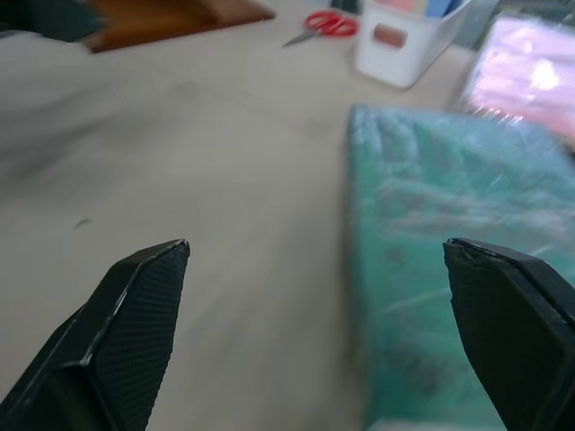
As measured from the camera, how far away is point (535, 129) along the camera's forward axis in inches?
12.08

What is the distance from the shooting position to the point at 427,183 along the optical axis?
24.2 centimetres

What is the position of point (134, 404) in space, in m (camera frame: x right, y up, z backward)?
(-0.028, -0.036, -0.066)

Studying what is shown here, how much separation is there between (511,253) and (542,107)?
38.5 centimetres

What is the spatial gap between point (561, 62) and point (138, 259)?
564 millimetres

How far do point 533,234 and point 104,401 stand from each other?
0.794 feet

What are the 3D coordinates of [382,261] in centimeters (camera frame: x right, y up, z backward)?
(5.4, -2.6, -19.1)

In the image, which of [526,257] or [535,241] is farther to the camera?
[535,241]

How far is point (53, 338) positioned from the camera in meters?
0.061

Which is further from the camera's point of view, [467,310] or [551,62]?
[551,62]

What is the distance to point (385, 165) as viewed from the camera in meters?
0.249

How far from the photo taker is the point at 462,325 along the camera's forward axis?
0.290 feet

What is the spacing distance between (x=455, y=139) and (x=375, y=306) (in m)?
0.181

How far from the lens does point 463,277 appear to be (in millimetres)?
89

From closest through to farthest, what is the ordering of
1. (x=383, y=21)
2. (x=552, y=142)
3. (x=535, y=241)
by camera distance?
(x=535, y=241) < (x=552, y=142) < (x=383, y=21)

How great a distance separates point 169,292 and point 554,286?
0.269 feet

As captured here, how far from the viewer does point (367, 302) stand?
172 millimetres

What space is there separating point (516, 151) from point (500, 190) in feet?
0.202

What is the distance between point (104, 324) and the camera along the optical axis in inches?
2.38

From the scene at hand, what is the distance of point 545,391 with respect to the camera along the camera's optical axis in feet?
0.194

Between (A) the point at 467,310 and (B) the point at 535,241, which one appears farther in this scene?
(B) the point at 535,241

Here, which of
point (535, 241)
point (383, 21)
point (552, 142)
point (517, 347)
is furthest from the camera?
point (383, 21)

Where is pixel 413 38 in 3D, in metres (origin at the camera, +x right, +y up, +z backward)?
(0.153, 0.206, -0.409)
